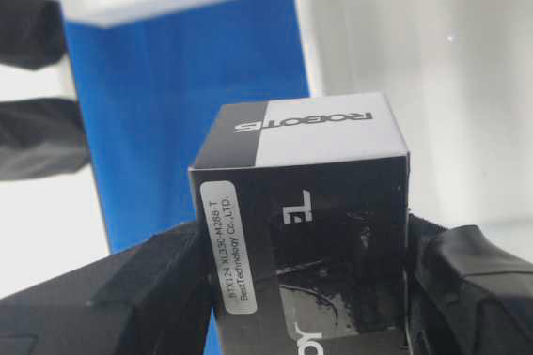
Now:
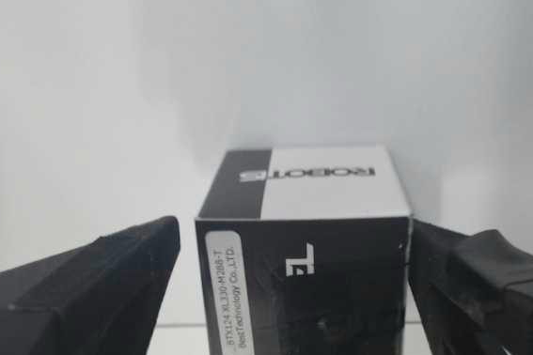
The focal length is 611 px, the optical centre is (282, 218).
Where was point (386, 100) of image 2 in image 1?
out of view
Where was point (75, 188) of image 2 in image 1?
out of view
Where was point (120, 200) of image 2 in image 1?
out of view
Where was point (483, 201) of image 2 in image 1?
out of view
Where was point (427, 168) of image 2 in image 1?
out of view
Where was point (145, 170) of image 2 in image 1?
out of view
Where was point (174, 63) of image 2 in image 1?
out of view
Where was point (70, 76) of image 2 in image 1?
out of view
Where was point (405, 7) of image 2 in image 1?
out of view
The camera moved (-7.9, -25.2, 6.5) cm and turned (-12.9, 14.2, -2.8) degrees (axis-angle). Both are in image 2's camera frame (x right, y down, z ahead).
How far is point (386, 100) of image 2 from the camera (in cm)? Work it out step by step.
Match in image 1: out of view, so can't triangulate
Estimated depth: about 18.0 cm
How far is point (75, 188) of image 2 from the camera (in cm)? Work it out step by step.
Match in image 1: out of view, so can't triangulate
Estimated depth: about 19.5 cm
